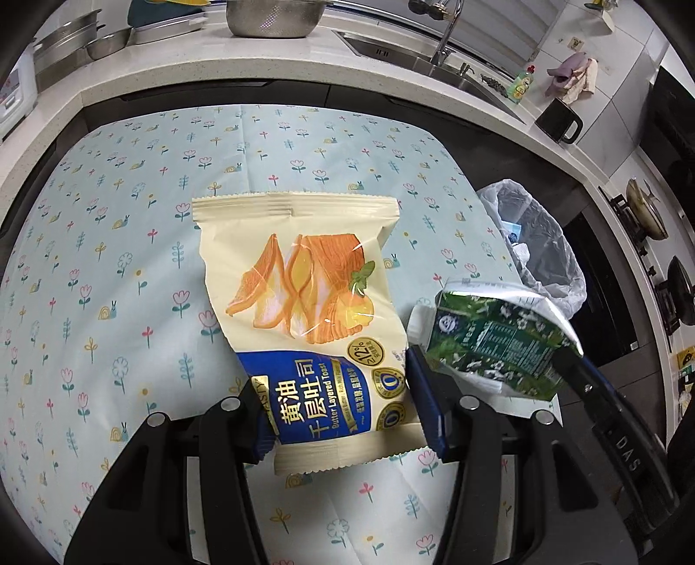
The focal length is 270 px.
1. Which of the surface at <537, 460> and the toast wrapper at <303, 304> is the camera farther from?
the toast wrapper at <303, 304>
2. Could you check if the surface at <461, 187> is closer to the camera than 500 mm?
yes
3. Is the surface at <498, 295> or is the surface at <355, 188> the farther one from the camera?
the surface at <355, 188>
4. I'd like the distance from the camera to the surface at <530, 165>. [millimetres]
635 mm
5. How much distance separates the camera from the surface at <416, 352>? [millimetres]
108 mm
